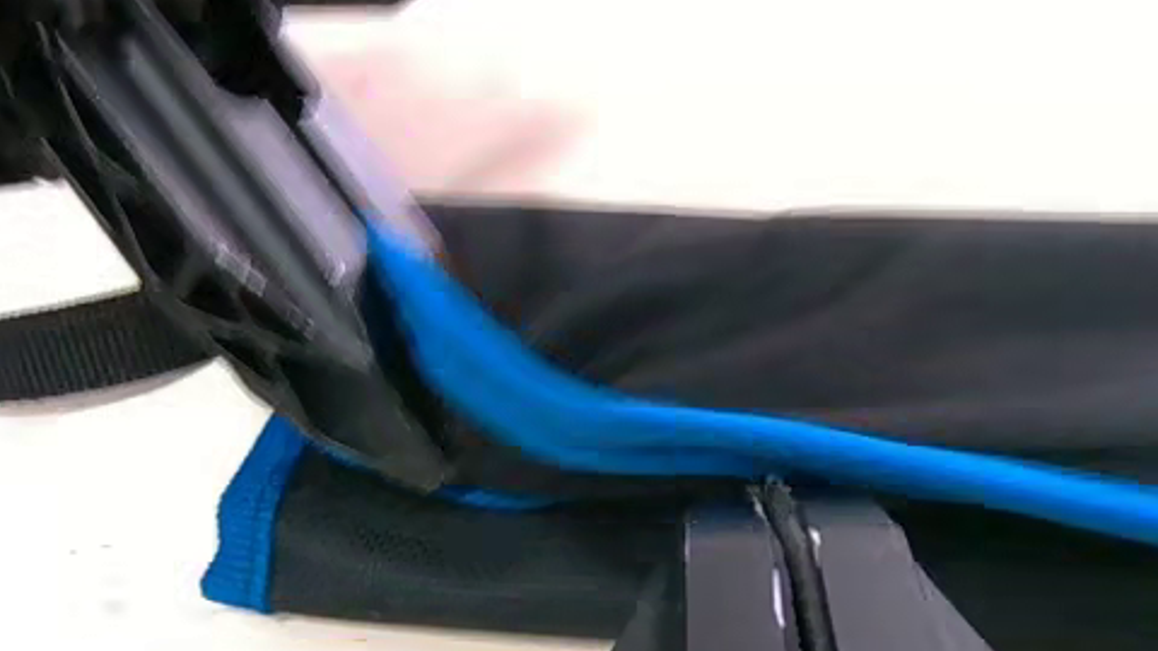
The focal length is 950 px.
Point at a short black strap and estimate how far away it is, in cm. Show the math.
Position in the image: (114, 338)
Opposite edges: (65, 306), (82, 391)
Size in pixels = sqrt((82 - 65)^2 + (391 - 306)^2) = 87 px
Physical size ≈ 1.4 cm
Depth = focal length * physical size / size in pixels = 950 * 1.4 / 87 = 15.3 cm
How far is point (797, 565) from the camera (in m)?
0.075
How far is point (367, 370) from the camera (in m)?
0.122
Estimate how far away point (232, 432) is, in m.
0.156
